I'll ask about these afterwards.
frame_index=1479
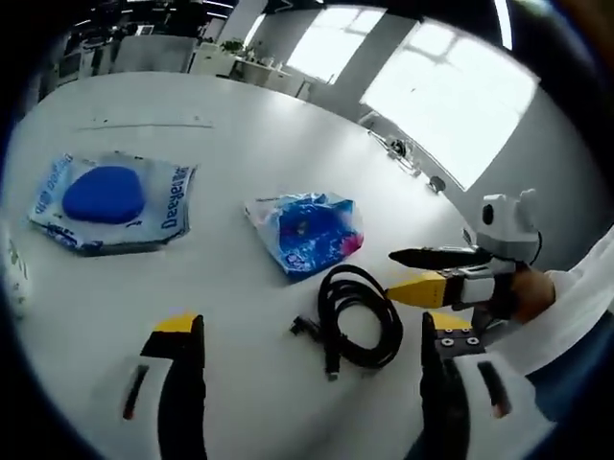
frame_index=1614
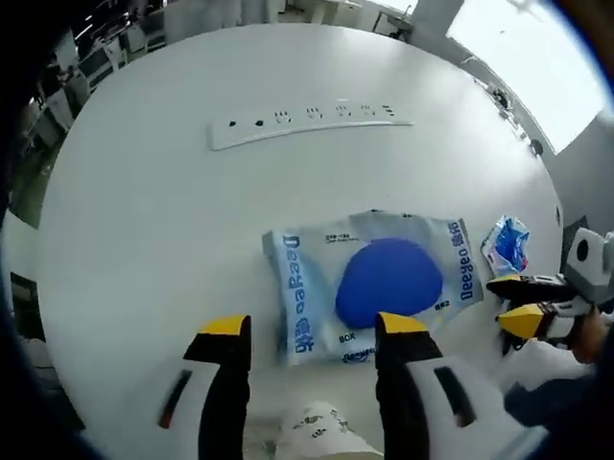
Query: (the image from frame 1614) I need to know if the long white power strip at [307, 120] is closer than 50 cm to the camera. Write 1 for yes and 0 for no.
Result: 1
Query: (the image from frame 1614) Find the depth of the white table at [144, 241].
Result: About 14.7 cm.
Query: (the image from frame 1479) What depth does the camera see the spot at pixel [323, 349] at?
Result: About 15.3 cm.
